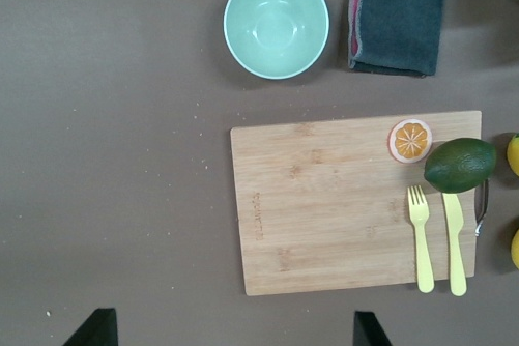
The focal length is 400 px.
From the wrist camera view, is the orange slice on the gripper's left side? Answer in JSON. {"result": false}
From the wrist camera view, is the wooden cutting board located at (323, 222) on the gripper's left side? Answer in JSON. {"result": false}
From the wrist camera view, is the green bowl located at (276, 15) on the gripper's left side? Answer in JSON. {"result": false}
